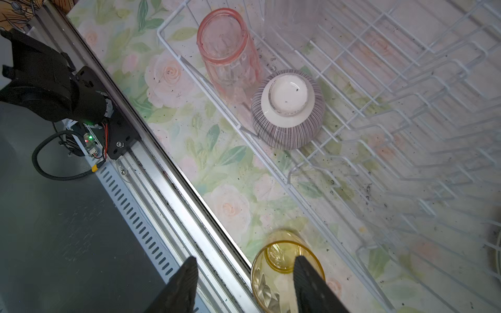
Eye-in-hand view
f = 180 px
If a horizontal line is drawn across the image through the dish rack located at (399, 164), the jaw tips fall below it.
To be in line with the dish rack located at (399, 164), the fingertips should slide 9 inches to the right.
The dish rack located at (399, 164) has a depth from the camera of 11 inches.
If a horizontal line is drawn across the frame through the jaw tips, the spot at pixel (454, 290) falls below it.
